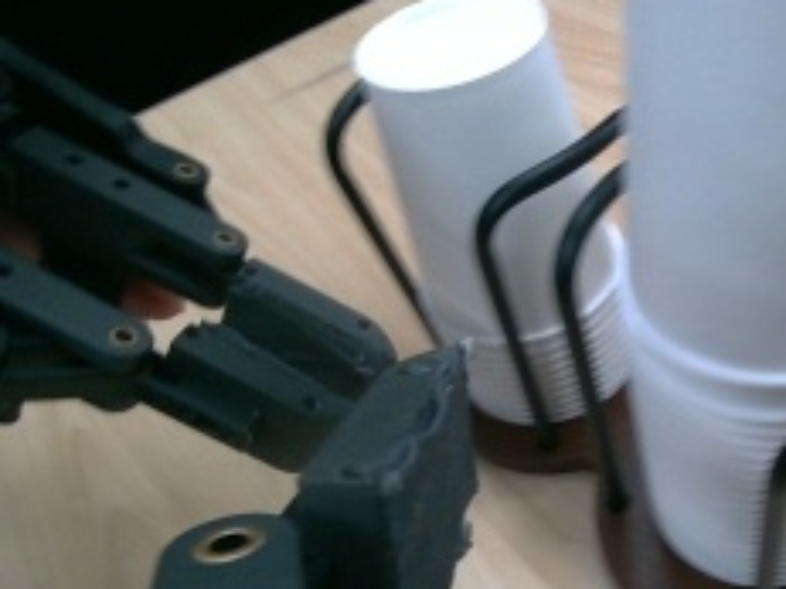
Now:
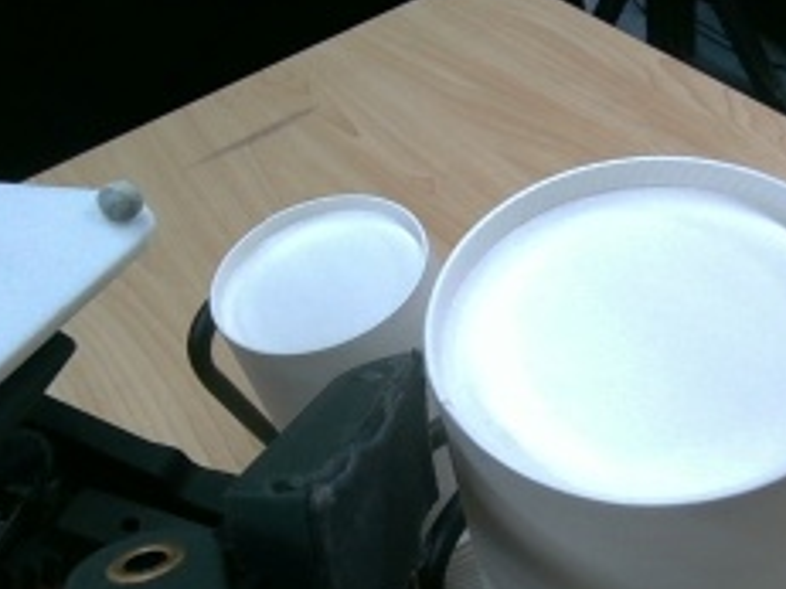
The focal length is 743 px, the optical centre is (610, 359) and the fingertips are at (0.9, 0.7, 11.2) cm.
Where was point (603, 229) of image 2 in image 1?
out of view
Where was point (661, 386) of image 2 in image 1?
out of view
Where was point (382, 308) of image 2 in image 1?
[514, 53]
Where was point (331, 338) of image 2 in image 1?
[472, 75]
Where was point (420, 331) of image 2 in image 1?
[546, 79]
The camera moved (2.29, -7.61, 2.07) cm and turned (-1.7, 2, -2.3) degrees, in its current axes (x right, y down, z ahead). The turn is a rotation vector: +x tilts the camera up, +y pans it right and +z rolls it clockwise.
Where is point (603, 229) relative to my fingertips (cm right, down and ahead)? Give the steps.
Match in image 1: out of view, so can't triangulate
Estimated depth ≈ 9.8 cm
Right of the camera = (x − centre x) × depth ÷ focal length = (603 − 610) × 9.8 ÷ 743 = -0.1 cm
Down from the camera = (y − centre y) × depth ÷ focal length = (229 − 359) × 9.8 ÷ 743 = -1.7 cm
Offset = (right, down, depth) − fingertips = (-0.1, -1.7, 9.8) − (0.9, 0.7, 11.2) = (-1.0, -2.4, -1.4) cm
Between the fingers? no
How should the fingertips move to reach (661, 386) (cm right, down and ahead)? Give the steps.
Match in image 1: out of view, so can't triangulate
Estimated depth ≈ 8.5 cm
Right of the camera = (x − centre x) × depth ÷ focal length = (661 − 610) × 8.5 ÷ 743 = 0.6 cm
Down from the camera = (y − centre y) × depth ÷ focal length = (386 − 359) × 8.5 ÷ 743 = 0.3 cm
Offset = (right, down, depth) − fingertips = (0.6, 0.3, 8.5) − (0.9, 0.7, 11.2) = (-0.3, -0.4, -2.7) cm
Between the fingers? maybe
